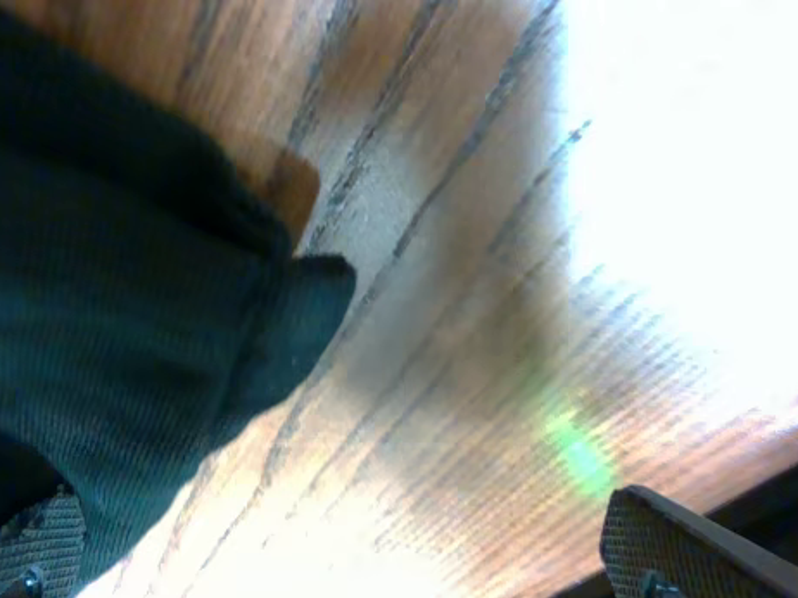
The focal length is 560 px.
What is the current distance between the fingertips and the dark cloth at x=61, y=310 (cm)?
5.6 centimetres.
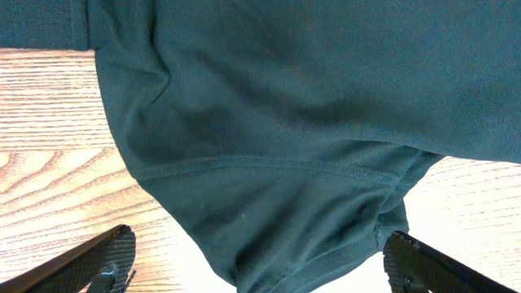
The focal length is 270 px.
What is the current distance between the fingertips and the fabric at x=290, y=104 (cm)?
9.5 centimetres.
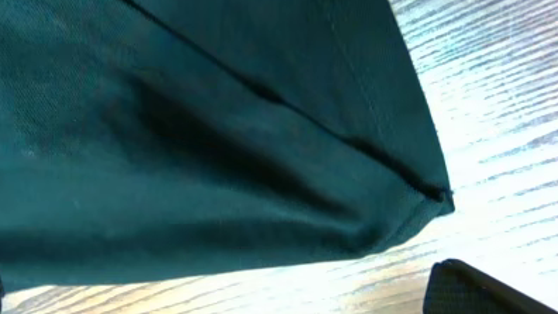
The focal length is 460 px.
What is the current distance between the fingertips and the fabric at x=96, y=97 (cm)?
10.3 centimetres.
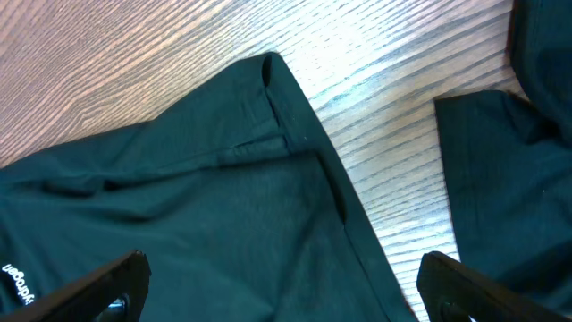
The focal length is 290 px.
What is the current distance between the fingertips and the dark cloth at x=505, y=134 (cm)?
17.9 centimetres.
